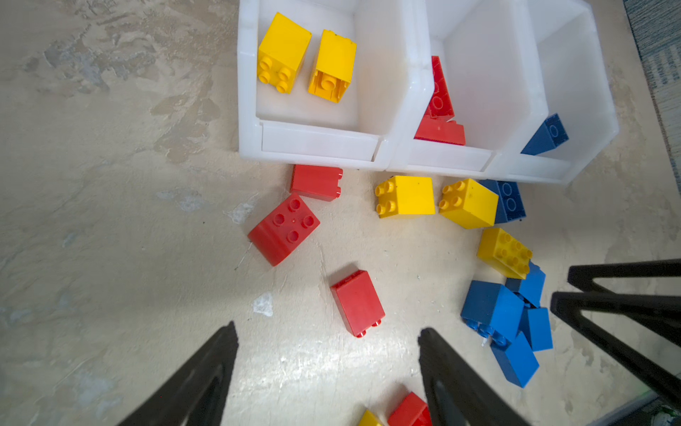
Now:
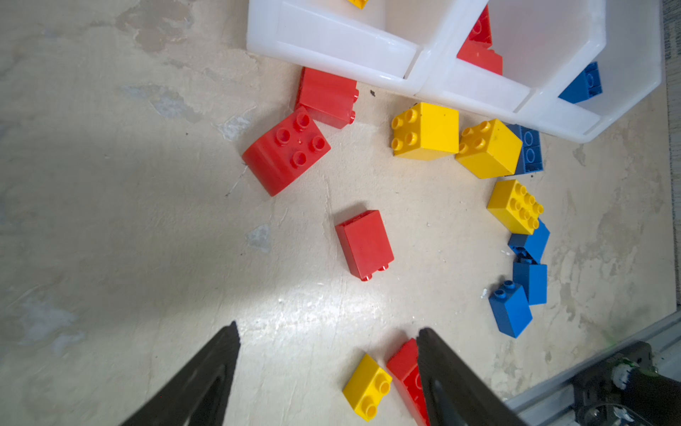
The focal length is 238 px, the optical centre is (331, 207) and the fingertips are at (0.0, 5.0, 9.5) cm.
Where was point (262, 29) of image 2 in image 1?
[249, 146]
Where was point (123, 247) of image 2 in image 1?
[153, 321]
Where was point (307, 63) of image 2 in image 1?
[290, 161]
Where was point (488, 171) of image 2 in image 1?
[471, 223]
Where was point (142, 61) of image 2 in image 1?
[171, 172]
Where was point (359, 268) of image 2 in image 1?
[353, 326]
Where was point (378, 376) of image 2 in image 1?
out of view
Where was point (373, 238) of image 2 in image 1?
[363, 297]
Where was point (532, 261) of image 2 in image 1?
[530, 305]
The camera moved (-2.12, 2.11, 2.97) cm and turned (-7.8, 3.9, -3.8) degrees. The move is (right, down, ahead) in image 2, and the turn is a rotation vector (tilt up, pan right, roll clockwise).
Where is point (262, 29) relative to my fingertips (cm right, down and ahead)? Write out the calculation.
Same point in image 1: (249, 146)
Lens distortion: small, but non-square pixels can throw off triangulation
Depth ~ 12.5 cm
Right of the camera ~ -3.6 cm
Down from the camera ~ -8.8 cm
Offset = (right, down, depth) - fingertips = (-3.6, -8.8, 12.5) - (0.0, 5.0, 9.5) = (-3.6, -13.8, 3.0) cm
Is that point where the fingertips would close? no
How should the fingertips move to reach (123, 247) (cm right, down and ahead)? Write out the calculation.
Same point in image 1: (153, 321)
Lens distortion: small, but non-square pixels can throw off triangulation
Depth ~ 13.1 cm
Right of the camera = (x - centre x) * depth / focal length = (123 - 331) * 13.1 / 238 = -11.4 cm
Down from the camera = (y - centre y) * depth / focal length = (247 - 207) * 13.1 / 238 = 2.2 cm
Offset = (right, down, depth) - fingertips = (-11.4, 2.2, 13.1) - (0.0, 5.0, 9.5) = (-11.4, -2.8, 3.6) cm
Is that point where the fingertips would close? no
